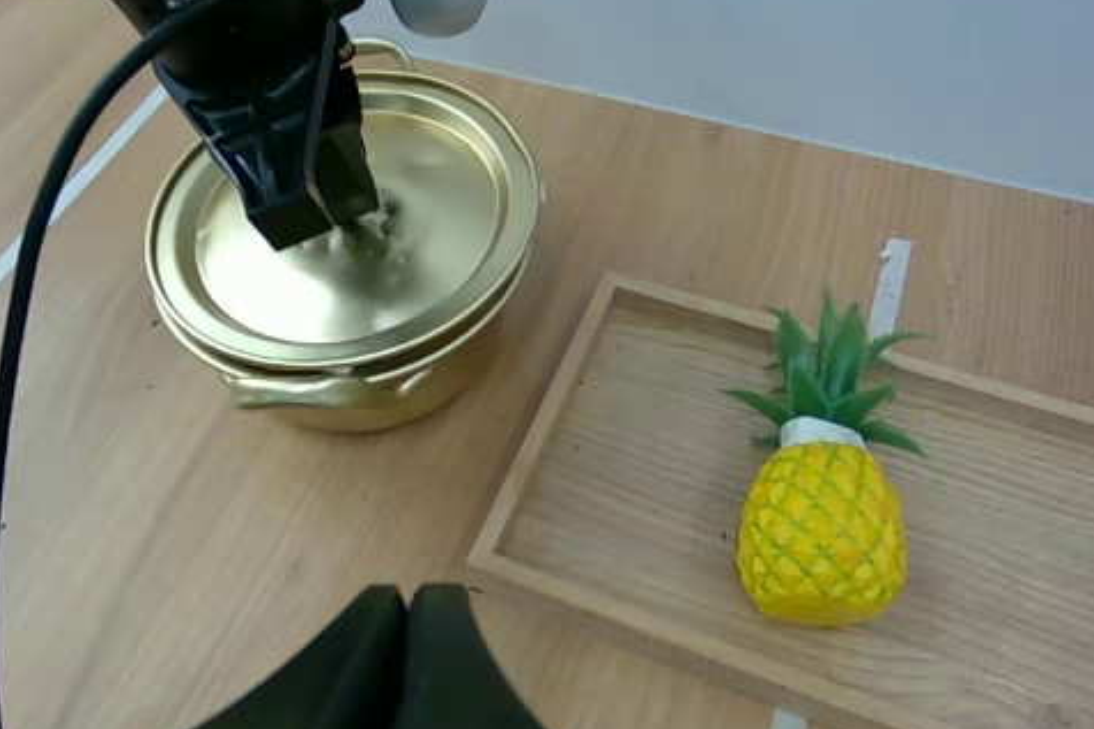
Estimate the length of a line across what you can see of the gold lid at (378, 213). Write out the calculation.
Real size ≈ 16.8 cm
Edge pixels: (165, 312), (522, 147)
Apparent size = √((522 − 165)² + (312 − 147)²) = 393 px
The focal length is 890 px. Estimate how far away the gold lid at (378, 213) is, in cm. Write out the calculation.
Depth = focal length × real size ÷ apparent size = 890 × 16.8 ÷ 393 = 38.0 cm
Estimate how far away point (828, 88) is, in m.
0.467
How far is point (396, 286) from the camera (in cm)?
36.1
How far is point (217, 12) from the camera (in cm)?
24.8
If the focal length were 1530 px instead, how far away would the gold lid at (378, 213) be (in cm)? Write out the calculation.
Depth = focal length × real size ÷ apparent size = 1530 × 16.8 ÷ 393 = 65.4 cm
